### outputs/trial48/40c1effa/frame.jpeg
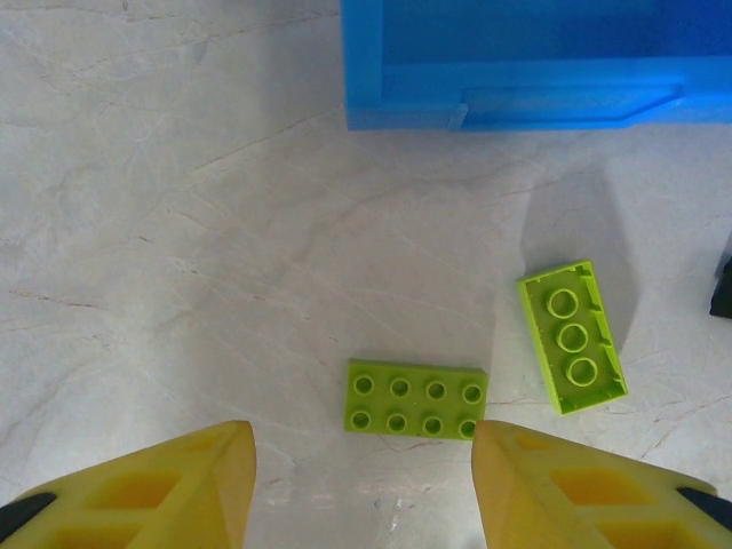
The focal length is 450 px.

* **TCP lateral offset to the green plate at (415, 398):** 2.5 cm right
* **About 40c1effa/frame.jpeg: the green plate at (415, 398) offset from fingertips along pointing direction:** 8.8 cm
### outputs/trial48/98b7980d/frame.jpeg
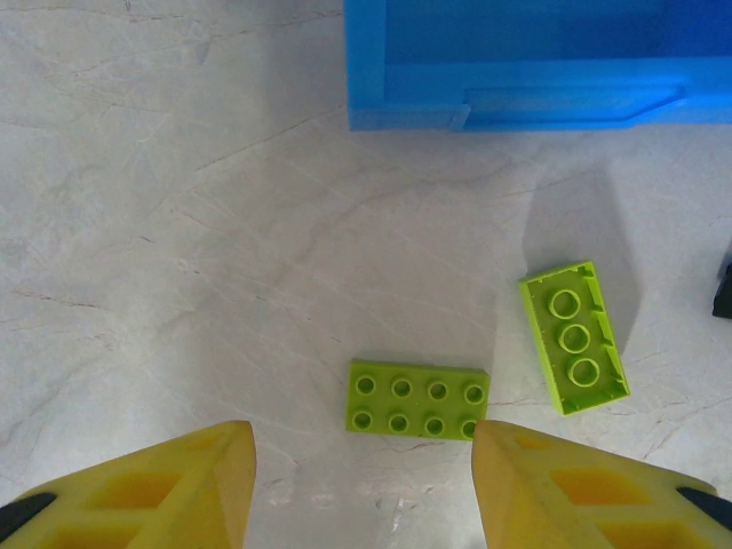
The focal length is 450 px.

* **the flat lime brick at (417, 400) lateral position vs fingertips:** 2.6 cm right
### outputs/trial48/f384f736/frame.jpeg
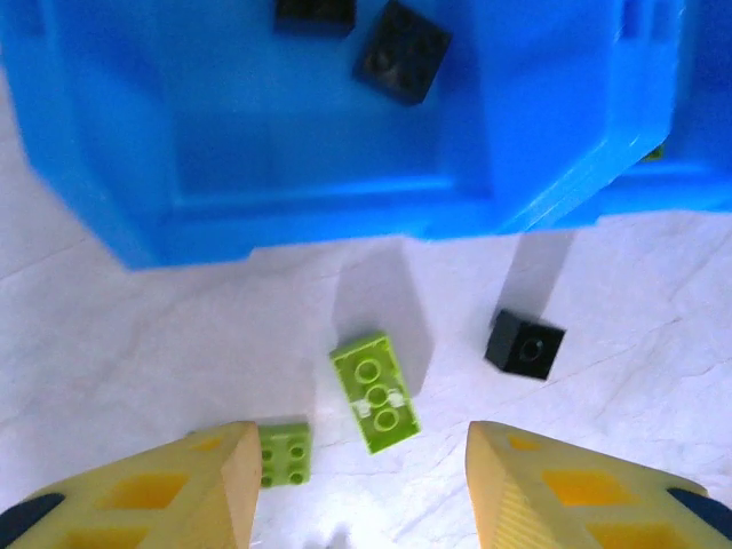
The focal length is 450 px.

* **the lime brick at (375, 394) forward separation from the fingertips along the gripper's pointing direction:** 12.1 cm
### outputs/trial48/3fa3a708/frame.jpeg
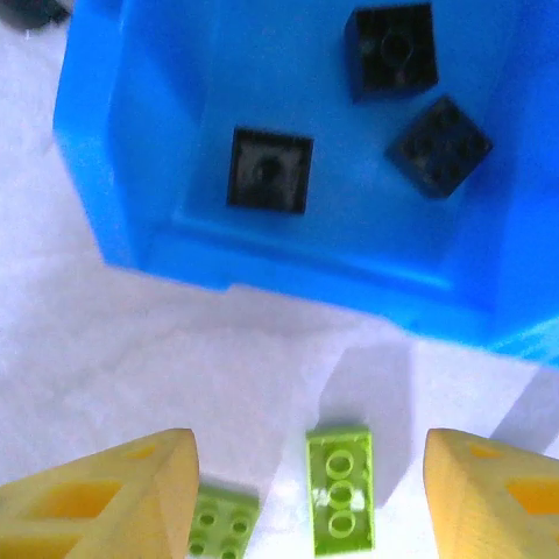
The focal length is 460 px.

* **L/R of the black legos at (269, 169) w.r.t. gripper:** left
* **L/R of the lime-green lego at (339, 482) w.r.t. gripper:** right
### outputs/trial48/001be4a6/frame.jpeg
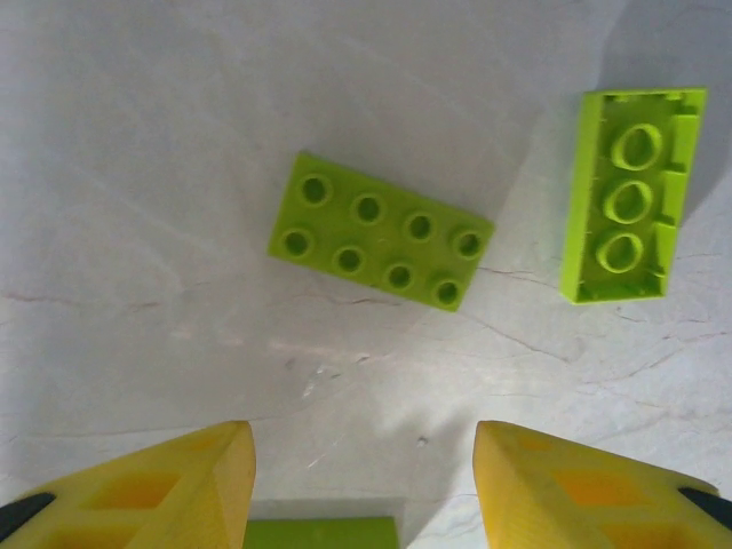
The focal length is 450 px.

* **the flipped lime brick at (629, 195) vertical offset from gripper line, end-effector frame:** 3.5 cm up
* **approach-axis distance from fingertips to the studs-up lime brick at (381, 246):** 5.7 cm
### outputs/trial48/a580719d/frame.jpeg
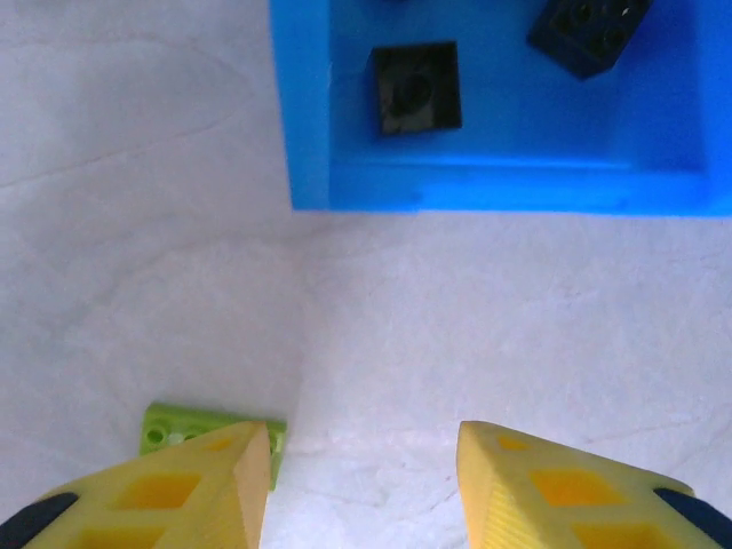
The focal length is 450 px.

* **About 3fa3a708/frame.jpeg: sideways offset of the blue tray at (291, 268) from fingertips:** 0.6 cm left
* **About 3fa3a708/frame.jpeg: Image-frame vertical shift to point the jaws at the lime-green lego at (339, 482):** down
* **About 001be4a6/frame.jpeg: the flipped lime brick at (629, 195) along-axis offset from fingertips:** 6.5 cm
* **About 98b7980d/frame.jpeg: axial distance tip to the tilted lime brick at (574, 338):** 9.9 cm
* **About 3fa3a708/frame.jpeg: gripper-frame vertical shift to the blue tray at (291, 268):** 0.5 cm up
